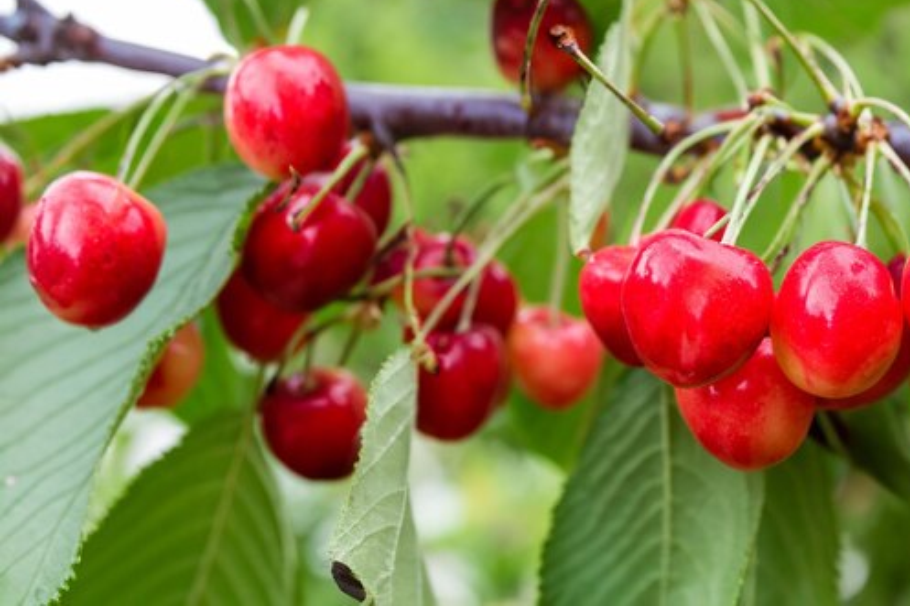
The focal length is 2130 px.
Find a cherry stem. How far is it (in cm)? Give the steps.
Pixel: (489, 249)
Endpoints: (412, 345), (561, 176)
Apparent size = √((561 − 412)² + (345 − 176)²) = 225 px
Physical size ≈ 3.8 cm
Depth = focal length × physical size ÷ apparent size = 2130 × 3.8 ÷ 225 = 36.0 cm
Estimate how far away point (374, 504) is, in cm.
28.9
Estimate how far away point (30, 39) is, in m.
0.38
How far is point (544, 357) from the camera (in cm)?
41.0
